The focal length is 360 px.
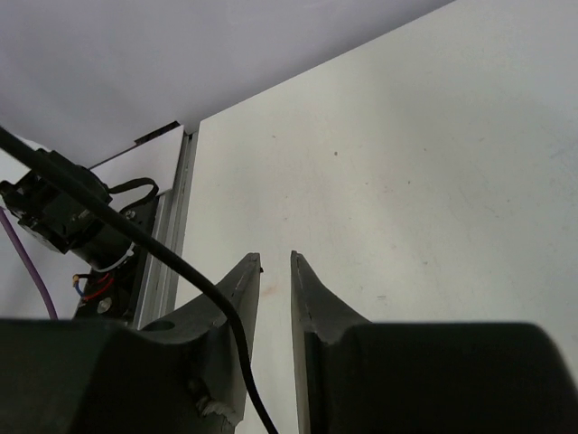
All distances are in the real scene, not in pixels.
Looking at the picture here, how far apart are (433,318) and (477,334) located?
9.68 inches

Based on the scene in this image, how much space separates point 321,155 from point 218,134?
0.740 feet

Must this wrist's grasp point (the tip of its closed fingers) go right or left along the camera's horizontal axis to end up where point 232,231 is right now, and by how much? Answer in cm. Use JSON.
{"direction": "left", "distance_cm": 5.9}

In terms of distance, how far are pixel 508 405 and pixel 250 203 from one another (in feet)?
1.332

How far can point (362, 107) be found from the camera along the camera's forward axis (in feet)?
1.522

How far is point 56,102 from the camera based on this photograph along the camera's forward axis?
620mm

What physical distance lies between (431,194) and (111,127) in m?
0.598

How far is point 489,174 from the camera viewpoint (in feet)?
1.035

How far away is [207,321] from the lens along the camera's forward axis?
0.078 m

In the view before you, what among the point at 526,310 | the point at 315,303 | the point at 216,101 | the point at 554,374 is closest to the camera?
the point at 554,374

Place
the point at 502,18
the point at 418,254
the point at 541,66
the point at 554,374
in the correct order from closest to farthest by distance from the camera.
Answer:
the point at 554,374 < the point at 418,254 < the point at 541,66 < the point at 502,18

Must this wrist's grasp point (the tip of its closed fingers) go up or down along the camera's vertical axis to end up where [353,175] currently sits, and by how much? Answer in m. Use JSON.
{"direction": "up", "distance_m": 0.067}

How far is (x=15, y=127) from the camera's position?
0.643 metres

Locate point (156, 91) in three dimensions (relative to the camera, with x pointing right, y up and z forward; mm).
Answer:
(-237, 233, 627)

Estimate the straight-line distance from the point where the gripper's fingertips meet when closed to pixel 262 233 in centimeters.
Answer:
23.8

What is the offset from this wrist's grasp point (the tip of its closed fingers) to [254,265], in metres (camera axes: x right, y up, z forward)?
(-0.007, 0.001, -0.020)

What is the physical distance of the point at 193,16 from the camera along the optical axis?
551 millimetres

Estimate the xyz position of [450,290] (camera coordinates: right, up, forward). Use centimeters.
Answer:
(12.0, -5.1, 26.3)

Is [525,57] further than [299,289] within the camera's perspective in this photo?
Yes

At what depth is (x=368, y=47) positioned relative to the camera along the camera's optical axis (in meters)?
0.568

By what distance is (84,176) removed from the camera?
369 mm

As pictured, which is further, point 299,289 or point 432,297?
point 432,297

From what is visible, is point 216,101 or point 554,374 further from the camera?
point 216,101

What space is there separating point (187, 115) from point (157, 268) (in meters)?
0.353

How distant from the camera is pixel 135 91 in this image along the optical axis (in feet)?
2.044

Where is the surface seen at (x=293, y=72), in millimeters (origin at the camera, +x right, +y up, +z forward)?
(8, 267, 629)

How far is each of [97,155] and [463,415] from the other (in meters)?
0.801
